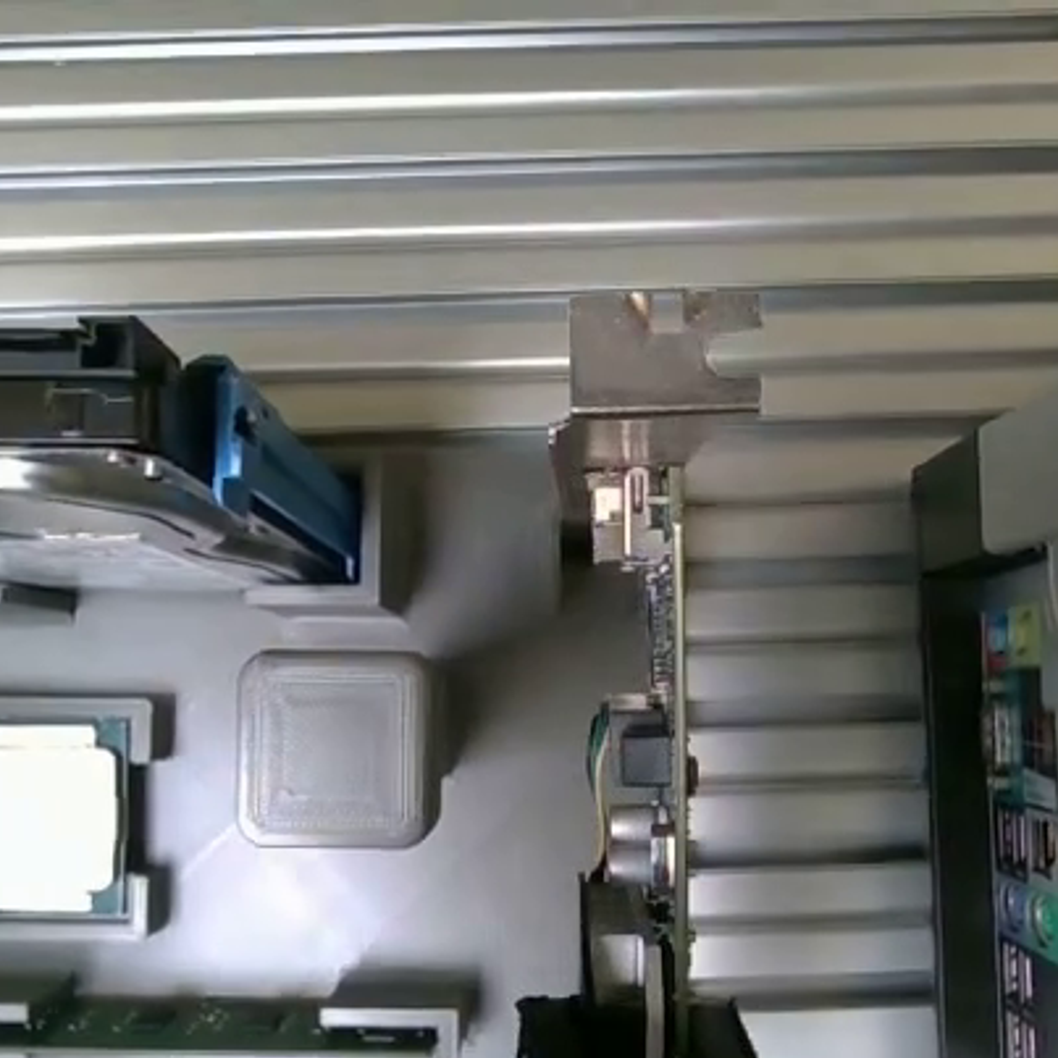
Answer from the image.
- If you removed whichever of the gpu @ (657, 791) or the processor chip @ (43, 817) is further left in the image, which would remain?
- The gpu
- Suppose the picture is mirrored left-to-right. Is the processor chip @ (43, 817) then to the left or right of the grey square block @ (342, 746)?
- Right
- Would the grey square block @ (342, 746) need a longer hook than the processor chip @ (43, 817) to pull it in to the camera?
- No
- Which would a tape measure from the camera show a bigger reading for, the processor chip @ (43, 817) or the grey square block @ (342, 746)?
- The processor chip
- In top-left-origin pixel coordinates, is the y of the memory stick @ (185, 1017) minus the y of the processor chip @ (43, 817) positive or negative?
- Positive
- If the camera focused exactly on the gpu @ (657, 791), would the memory stick @ (185, 1017) be blurred because it lies behind the focus or in front of the focus?
- Behind the focus
